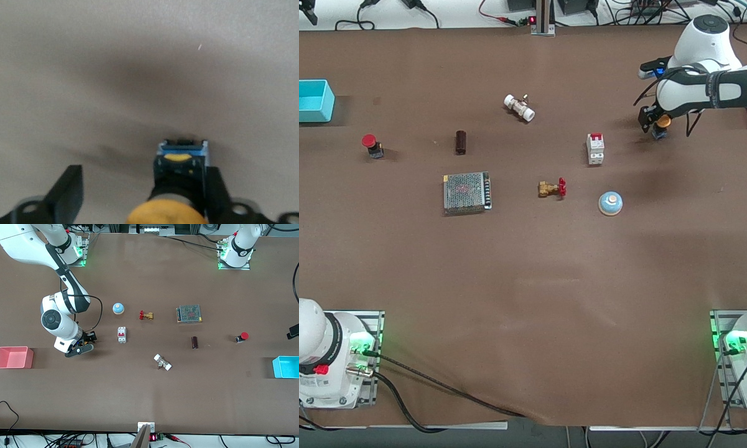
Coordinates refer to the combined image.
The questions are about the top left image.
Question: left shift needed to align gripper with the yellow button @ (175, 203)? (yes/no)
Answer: no

